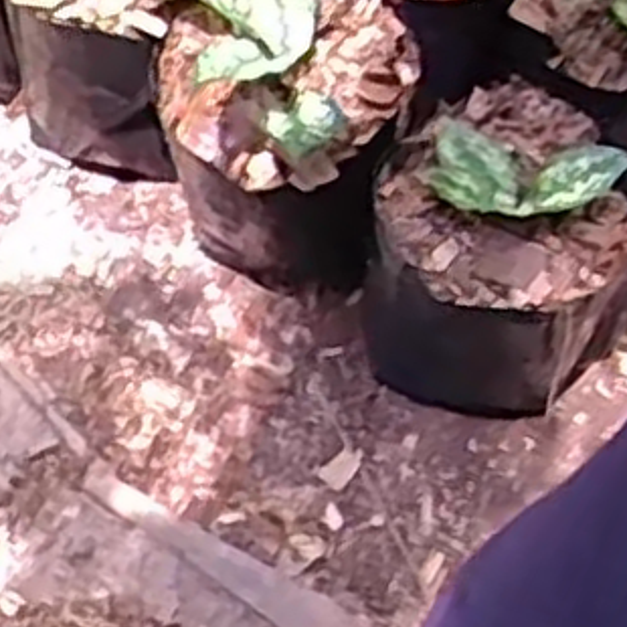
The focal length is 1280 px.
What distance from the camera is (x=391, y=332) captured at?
81.3 cm

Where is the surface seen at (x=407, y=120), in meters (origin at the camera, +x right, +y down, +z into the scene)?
(0.057, -0.116, 0.775)

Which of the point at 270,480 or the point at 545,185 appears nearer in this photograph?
the point at 545,185

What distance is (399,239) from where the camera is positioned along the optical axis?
0.755 m

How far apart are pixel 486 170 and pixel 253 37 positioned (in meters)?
0.159

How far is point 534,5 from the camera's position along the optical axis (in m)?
0.813

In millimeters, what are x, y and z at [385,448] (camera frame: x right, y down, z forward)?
(48, 90, 853)

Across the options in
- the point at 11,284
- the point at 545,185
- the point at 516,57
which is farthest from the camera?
the point at 11,284

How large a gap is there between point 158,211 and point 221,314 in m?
0.092

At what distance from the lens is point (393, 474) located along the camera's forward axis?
33.30 inches

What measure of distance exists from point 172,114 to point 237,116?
0.046 metres

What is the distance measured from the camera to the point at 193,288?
0.900 m

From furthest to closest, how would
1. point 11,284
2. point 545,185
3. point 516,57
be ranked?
point 11,284 > point 516,57 > point 545,185

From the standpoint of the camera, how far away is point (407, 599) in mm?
808

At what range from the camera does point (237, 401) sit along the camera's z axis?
2.830ft

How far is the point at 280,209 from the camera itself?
2.580ft

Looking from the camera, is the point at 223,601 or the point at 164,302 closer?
the point at 223,601

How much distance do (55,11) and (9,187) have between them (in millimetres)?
165

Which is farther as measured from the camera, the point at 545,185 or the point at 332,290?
the point at 332,290

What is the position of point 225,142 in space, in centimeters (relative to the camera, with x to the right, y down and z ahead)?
(-5.3, -10.3, 77.8)

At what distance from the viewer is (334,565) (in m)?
0.818

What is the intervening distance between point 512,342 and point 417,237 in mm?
119

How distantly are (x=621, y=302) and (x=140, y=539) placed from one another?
37.2 cm
